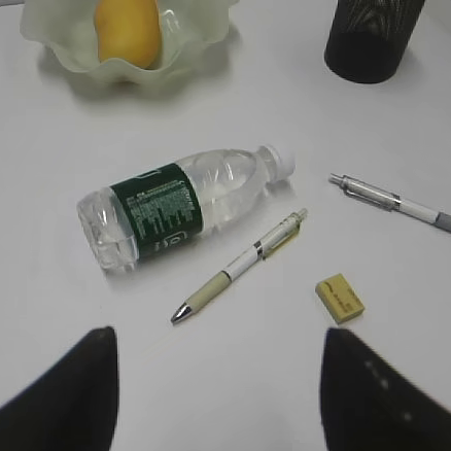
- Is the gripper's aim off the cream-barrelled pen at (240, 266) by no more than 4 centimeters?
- no
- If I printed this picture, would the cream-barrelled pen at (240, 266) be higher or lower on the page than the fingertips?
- higher
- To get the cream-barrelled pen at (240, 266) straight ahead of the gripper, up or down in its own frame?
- down
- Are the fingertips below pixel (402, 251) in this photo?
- yes
